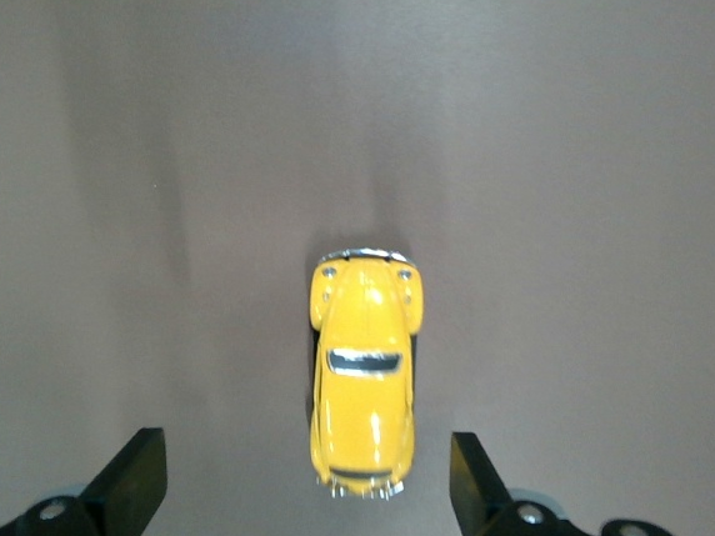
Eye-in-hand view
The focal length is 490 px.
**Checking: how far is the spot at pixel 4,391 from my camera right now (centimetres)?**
~22.2 cm

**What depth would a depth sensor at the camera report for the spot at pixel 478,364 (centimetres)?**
~22.1 cm

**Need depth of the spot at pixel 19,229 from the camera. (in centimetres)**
~21.0 cm

